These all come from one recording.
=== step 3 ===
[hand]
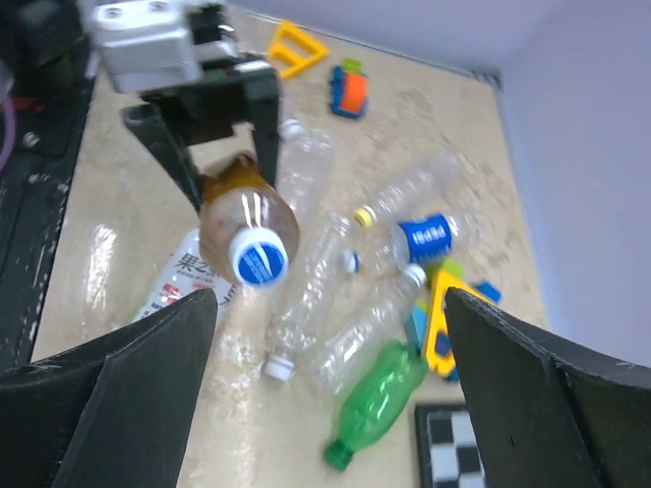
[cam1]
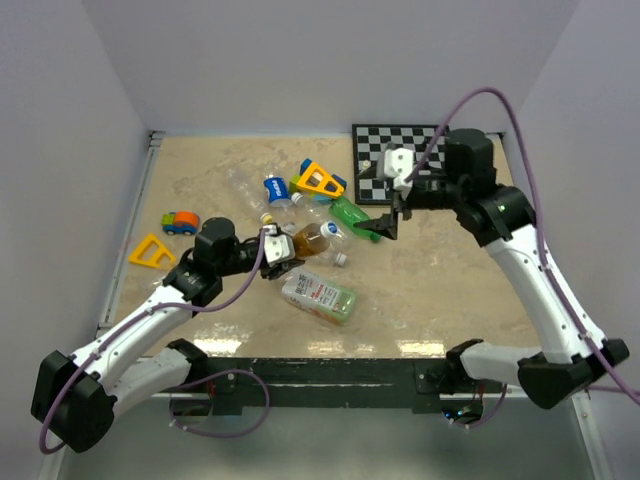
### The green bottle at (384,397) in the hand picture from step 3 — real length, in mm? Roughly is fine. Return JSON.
{"value_mm": 164}

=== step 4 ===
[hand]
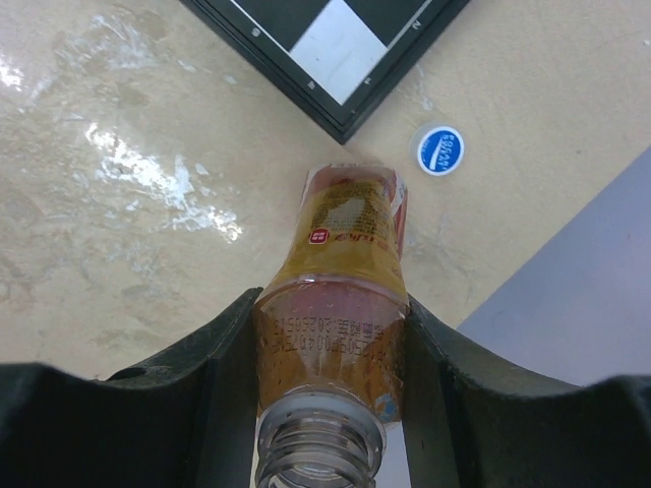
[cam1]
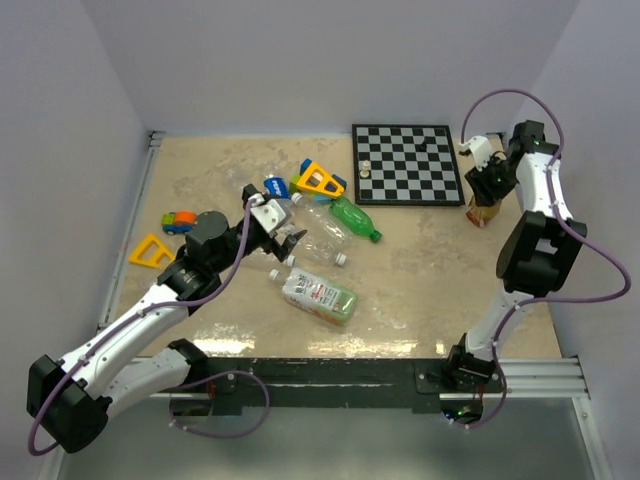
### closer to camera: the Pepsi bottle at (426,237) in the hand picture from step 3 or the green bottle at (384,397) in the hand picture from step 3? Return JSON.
{"value": "green bottle"}

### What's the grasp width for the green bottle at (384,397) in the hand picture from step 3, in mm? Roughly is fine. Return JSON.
{"value_mm": 58}

